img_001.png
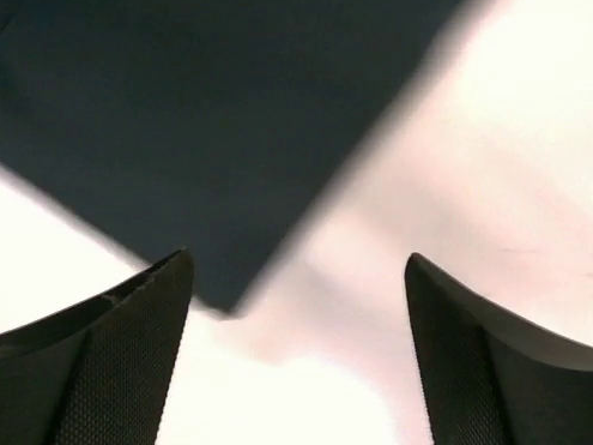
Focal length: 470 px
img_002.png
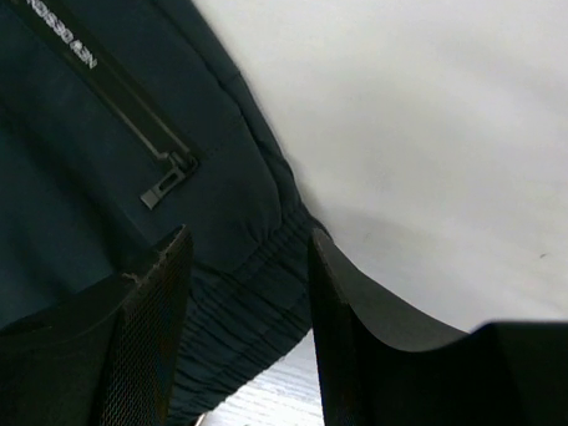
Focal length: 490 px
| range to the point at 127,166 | 19 cm |
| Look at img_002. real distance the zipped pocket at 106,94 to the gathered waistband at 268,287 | 10 cm |
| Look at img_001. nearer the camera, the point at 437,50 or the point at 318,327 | the point at 437,50 |
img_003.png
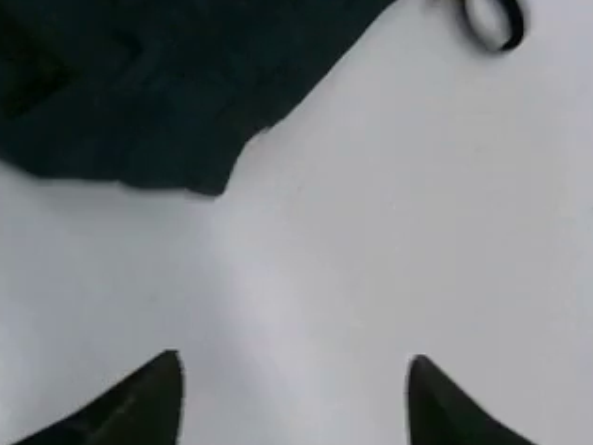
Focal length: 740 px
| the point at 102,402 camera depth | 12 cm |
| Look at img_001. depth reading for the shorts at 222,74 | 23 cm |
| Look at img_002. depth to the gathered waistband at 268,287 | 19 cm |
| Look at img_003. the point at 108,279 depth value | 28 cm |
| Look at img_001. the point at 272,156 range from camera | 24 cm |
